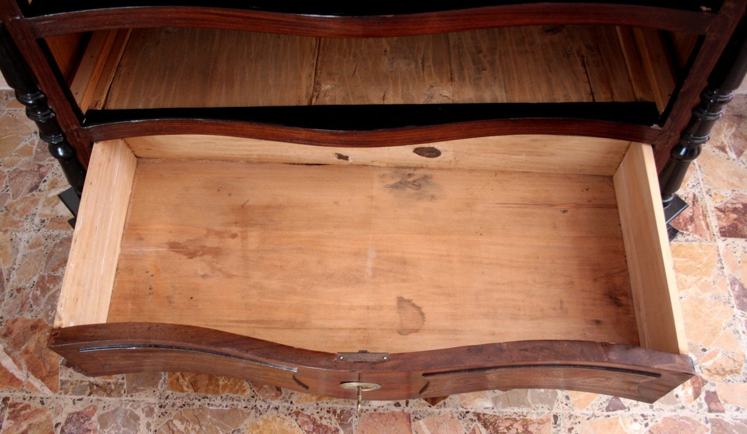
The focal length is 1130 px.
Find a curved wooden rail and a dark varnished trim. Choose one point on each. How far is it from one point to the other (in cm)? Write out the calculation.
Curved wooden rail: pixel (394, 372), depth ~ 146.6 cm
Dark varnished trim: pixel (372, 23), depth ~ 140.0 cm
Difference across the image ~ 44.1 cm
Depth difference = 146.6 - 140.0 = 6.6 cm
Total distance = sqrt(difference across the image**2 + depth difference**2) = sqrt(44.1**2 + 6.6**2) = 44.6 cm
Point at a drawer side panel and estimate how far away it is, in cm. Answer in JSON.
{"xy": [96, 237], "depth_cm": 158.2}
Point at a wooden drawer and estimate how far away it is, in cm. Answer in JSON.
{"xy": [377, 265], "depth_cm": 163.5}
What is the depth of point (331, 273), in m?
1.630
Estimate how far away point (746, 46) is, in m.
1.425
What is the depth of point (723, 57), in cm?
144.9
